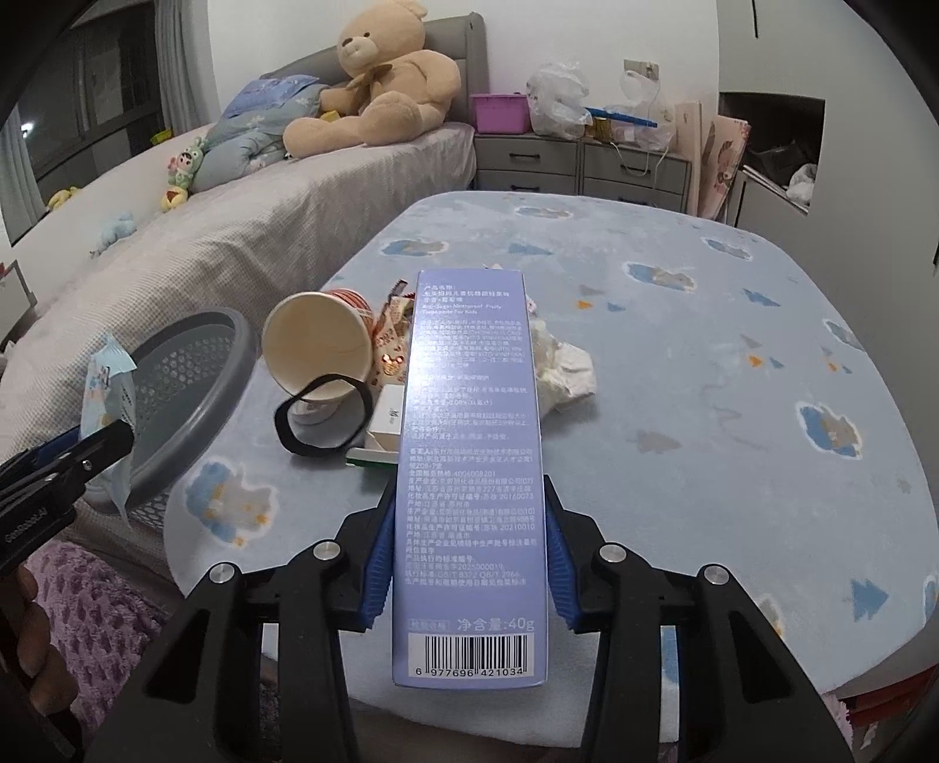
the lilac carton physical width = 0.043 metres
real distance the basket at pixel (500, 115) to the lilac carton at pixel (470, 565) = 1.625 metres
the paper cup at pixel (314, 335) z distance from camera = 0.205 metres
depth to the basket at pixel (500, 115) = 1.173 metres
